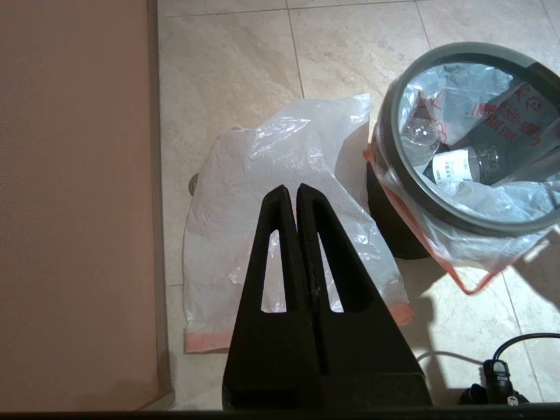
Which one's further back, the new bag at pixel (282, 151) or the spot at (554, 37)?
the spot at (554, 37)

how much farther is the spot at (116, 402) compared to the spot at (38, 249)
11.8 centimeters

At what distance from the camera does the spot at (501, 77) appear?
52.9 centimeters

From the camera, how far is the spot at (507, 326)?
67.7 centimeters

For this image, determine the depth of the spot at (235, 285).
54.4 centimeters

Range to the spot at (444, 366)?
64.7 centimeters

